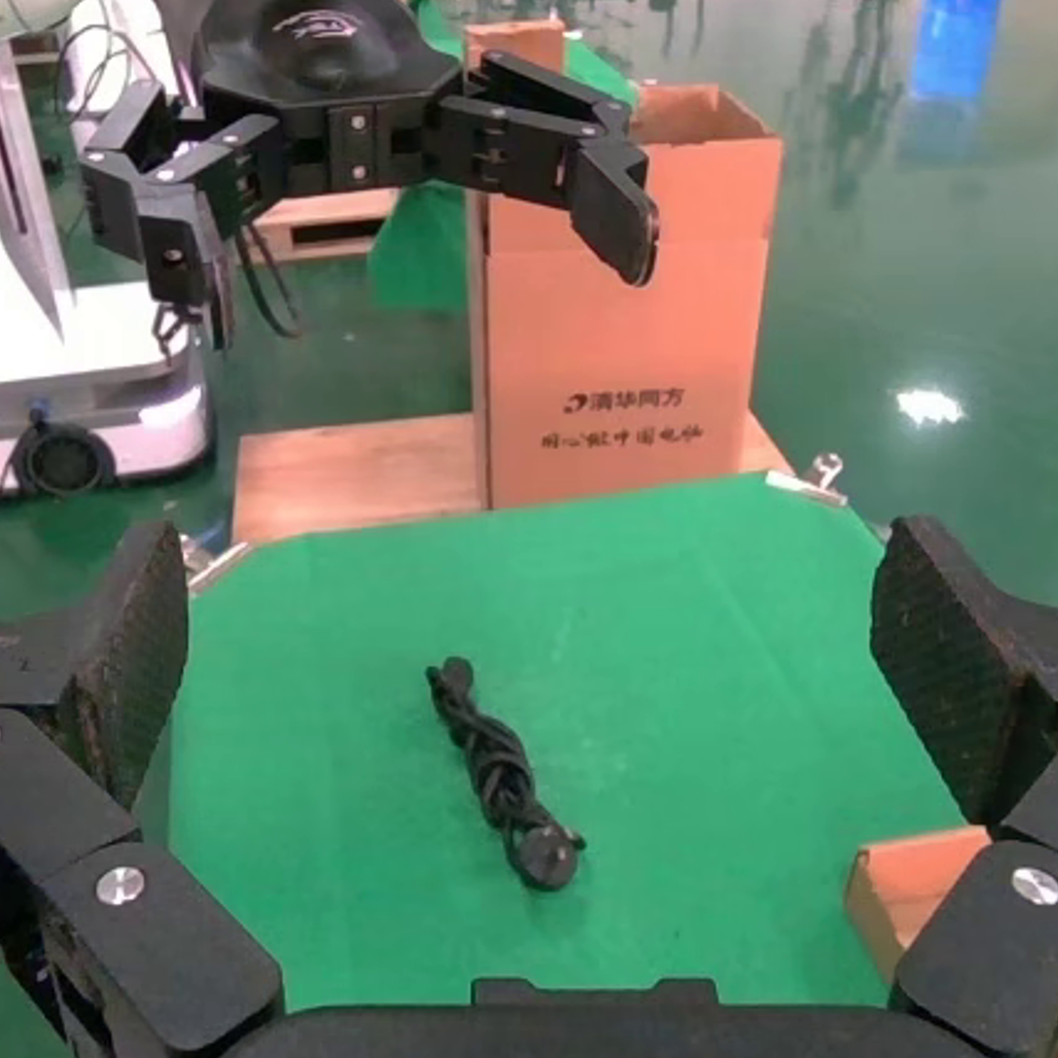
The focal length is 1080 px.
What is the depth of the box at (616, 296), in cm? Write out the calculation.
True size ≈ 41.1 cm
Endpoints: (479, 300), (761, 292)
Apparent size = √((761 − 479)² + (300 − 292)²) = 282 px
Depth = focal length × true size / apparent size = 1080 × 41.1 / 282 = 157.4 cm
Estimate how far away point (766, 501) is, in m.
0.978
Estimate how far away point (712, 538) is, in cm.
93.3
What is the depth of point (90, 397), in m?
2.238
